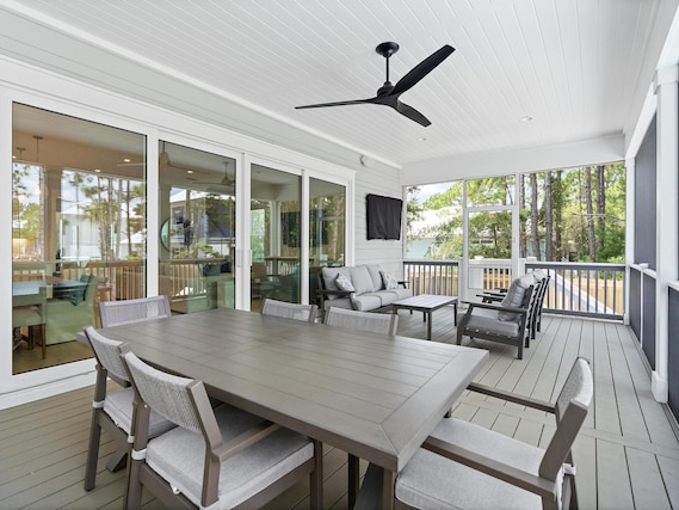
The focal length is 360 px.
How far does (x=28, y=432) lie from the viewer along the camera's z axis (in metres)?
2.24

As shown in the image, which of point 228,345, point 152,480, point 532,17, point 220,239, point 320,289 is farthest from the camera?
point 320,289

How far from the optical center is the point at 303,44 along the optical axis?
10.2ft

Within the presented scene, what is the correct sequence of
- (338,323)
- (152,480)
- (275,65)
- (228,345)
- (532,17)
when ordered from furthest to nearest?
(275,65) → (532,17) → (338,323) → (228,345) → (152,480)

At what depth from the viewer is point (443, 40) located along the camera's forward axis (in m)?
3.08

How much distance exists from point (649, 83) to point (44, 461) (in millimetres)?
5288

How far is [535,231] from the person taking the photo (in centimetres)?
710

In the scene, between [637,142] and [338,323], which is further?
[637,142]

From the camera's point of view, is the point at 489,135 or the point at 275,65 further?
the point at 489,135

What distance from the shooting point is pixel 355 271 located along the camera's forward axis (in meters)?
5.81

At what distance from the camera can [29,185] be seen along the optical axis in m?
2.73

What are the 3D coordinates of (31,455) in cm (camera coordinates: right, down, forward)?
(-177, 115, 201)

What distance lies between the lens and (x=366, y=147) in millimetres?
6341

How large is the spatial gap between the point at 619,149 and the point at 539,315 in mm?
2886

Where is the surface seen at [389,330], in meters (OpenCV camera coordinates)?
(0.29, 0.44, 2.10)

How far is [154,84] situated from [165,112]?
27cm

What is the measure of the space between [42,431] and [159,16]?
3056mm

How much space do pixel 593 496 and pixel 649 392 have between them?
6.12 ft

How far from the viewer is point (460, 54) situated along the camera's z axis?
332cm

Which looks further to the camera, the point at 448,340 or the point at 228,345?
the point at 448,340

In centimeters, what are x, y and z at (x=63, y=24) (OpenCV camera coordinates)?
(-218, -182, 277)

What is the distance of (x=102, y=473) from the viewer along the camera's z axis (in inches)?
73.2

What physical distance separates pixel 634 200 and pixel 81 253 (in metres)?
7.08
